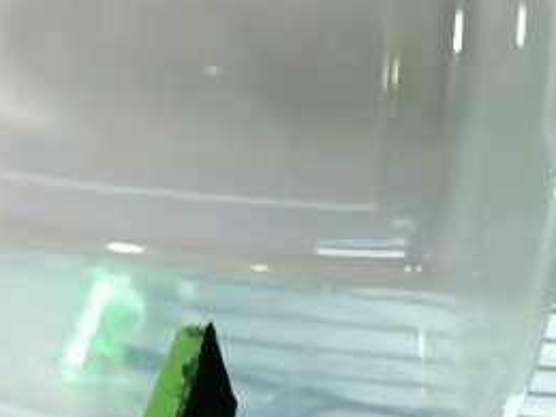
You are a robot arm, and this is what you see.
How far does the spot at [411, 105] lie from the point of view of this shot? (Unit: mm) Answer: Around 262 mm.
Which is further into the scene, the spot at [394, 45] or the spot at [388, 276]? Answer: The spot at [388, 276].
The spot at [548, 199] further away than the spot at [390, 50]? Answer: Nope.
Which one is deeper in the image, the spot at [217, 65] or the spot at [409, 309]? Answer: The spot at [409, 309].
